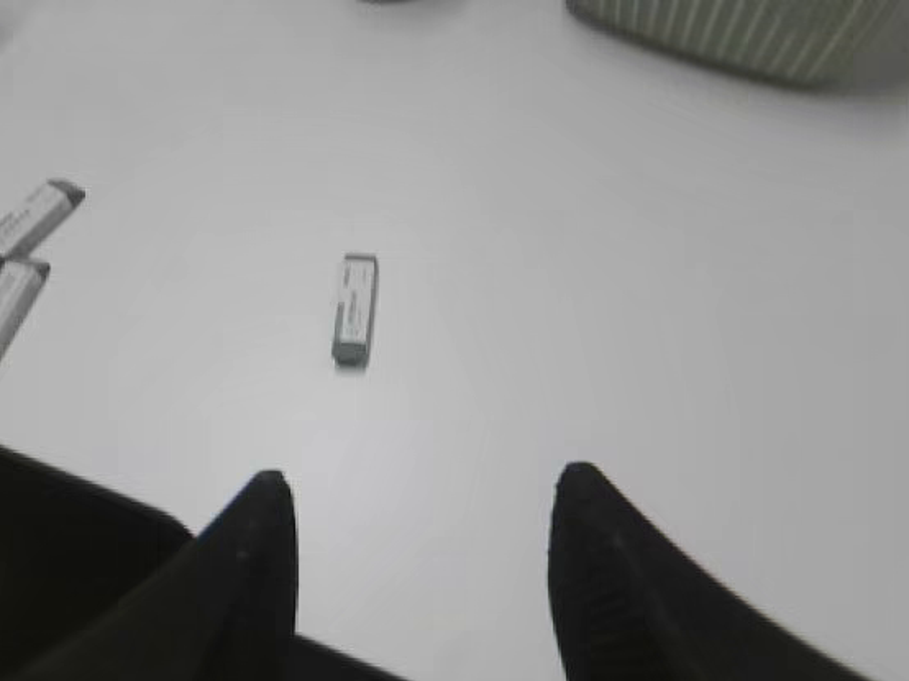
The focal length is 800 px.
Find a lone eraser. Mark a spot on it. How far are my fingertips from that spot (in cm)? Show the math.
Where the fingertips would meet: pixel (428, 532), depth ~ 12.1 cm
Lone eraser: pixel (356, 307), depth ~ 36.6 cm
Forward = object depth - fingertip depth = 36.6 - 12.1 = 24.5 cm
Right of the fingertips ~ -3.5 cm
Down from the fingertips ~ -5.1 cm
Straight-line distance = sqrt(forward**2 + right**2 + down**2) = sqrt(24.5**2 + (-3.5)**2 + (-5.1)**2) = 25.3 cm
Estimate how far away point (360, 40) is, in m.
0.458
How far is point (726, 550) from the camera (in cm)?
32.7
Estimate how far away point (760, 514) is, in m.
0.335
